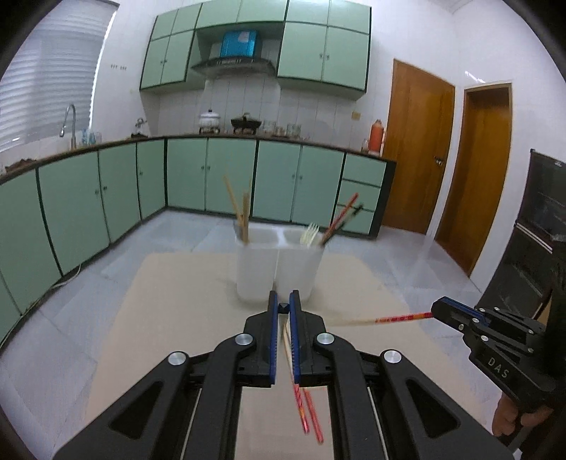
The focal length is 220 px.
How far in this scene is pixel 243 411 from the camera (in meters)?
0.20

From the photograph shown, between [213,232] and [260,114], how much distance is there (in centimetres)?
134.5

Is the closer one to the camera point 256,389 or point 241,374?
point 241,374

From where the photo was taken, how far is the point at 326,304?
40.0 cm

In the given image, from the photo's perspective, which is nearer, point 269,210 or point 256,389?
point 256,389

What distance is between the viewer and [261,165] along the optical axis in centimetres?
175.6

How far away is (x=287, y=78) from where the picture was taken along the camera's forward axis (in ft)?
4.82

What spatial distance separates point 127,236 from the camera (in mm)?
1458

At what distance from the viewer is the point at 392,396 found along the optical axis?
0.151 ft

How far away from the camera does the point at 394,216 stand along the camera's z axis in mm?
2346

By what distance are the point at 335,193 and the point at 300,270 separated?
1552 mm

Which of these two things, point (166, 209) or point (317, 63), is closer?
point (317, 63)

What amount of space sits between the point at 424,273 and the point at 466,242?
91.9 cm

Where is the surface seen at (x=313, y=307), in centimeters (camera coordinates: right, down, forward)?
(5.8, 12.5, 39.0)

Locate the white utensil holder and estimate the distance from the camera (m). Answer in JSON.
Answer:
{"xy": [279, 269], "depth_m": 0.363}

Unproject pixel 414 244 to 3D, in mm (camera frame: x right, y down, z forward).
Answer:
(1427, 42, 2043)

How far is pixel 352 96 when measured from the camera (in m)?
1.68

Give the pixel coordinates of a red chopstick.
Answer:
[396, 318]

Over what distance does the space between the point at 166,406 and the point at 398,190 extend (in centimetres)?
263.6
